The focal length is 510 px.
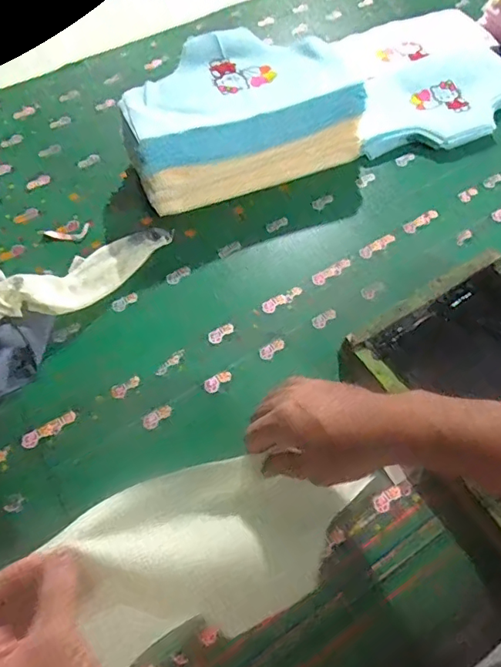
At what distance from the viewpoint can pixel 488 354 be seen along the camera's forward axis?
0.606 m

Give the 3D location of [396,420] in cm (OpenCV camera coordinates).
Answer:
(11.3, 6.7, 39.6)

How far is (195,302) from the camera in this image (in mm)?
630

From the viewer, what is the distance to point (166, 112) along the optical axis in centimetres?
64.0

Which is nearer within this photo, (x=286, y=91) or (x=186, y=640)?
(x=186, y=640)

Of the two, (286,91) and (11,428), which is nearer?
(11,428)

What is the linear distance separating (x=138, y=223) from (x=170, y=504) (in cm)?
40.4

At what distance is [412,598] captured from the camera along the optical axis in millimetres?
478

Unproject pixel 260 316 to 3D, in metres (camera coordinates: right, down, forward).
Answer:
(0.012, -0.021, 0.618)

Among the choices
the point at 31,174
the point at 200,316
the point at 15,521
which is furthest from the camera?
the point at 31,174

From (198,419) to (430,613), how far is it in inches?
11.43

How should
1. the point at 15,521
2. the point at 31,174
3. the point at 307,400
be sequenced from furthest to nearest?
the point at 31,174, the point at 15,521, the point at 307,400

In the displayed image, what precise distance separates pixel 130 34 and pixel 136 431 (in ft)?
2.699

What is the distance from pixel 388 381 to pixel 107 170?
0.495 m

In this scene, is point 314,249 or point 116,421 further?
point 314,249

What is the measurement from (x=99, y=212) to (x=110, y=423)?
308 mm

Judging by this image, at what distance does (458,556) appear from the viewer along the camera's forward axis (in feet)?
1.618

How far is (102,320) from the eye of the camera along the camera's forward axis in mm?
615

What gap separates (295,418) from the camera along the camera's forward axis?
0.415m

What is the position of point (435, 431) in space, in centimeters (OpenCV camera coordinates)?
(13.8, 7.3, 38.1)

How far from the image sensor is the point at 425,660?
1.488ft

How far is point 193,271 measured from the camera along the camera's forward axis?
654 mm

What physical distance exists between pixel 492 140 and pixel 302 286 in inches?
15.87
